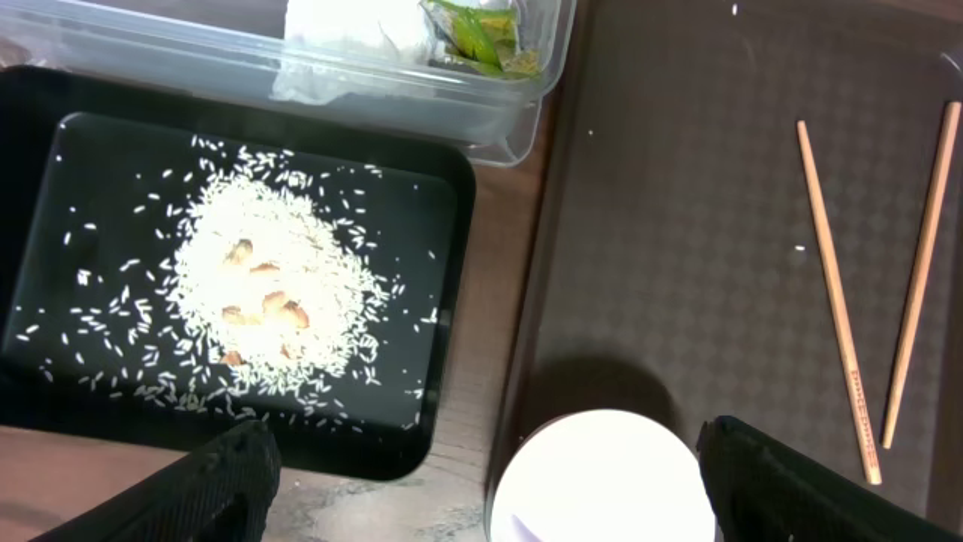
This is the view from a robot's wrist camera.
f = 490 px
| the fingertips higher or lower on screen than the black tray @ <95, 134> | lower |
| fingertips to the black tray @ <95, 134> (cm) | 33.8 |
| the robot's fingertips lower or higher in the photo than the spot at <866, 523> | higher |
